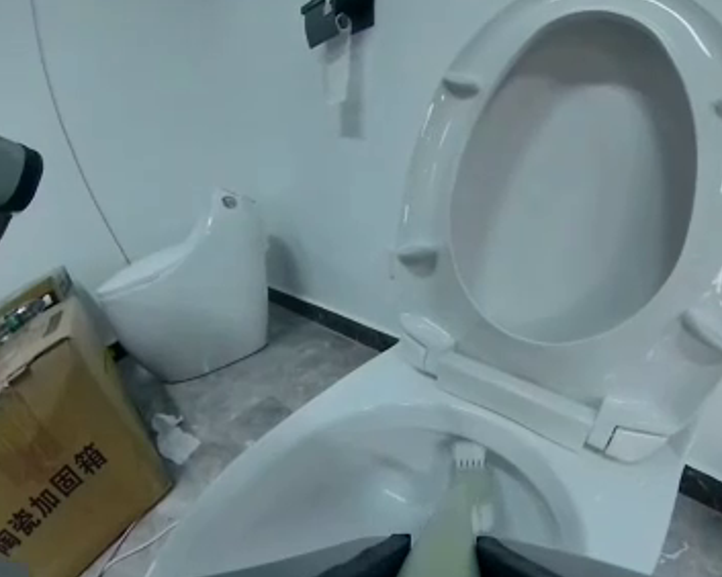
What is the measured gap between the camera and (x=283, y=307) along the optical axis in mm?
1672

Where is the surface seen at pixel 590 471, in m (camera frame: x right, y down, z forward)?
(0.200, 0.154, 0.189)

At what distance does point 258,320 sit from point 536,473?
1.193 meters

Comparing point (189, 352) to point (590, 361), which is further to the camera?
point (189, 352)

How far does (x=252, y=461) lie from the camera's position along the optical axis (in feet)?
0.898

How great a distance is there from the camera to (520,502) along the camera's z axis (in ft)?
0.872

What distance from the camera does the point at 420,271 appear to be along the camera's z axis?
35.9 cm

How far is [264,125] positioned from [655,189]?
4.520 ft

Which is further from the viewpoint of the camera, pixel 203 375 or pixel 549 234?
pixel 203 375

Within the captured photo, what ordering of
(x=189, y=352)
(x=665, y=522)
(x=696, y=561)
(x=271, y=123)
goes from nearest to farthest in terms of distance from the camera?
1. (x=665, y=522)
2. (x=696, y=561)
3. (x=189, y=352)
4. (x=271, y=123)

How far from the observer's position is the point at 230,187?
1.700m

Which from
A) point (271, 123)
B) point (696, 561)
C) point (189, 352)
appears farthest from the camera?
point (271, 123)

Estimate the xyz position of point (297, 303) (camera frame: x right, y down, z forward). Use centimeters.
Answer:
(-30.3, 6.8, 154.2)

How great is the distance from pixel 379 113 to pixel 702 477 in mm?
1229

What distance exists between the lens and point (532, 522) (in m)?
0.241

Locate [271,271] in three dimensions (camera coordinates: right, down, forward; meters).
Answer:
(-0.452, -0.095, 1.646)

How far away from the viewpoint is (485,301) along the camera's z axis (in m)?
0.324

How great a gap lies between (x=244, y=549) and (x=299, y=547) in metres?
0.069

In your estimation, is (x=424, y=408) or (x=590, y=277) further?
(x=424, y=408)

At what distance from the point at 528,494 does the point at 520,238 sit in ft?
0.954

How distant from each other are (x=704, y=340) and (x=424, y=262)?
0.280 metres

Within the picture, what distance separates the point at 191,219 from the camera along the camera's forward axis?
1.600 m

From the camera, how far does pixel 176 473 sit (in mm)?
748
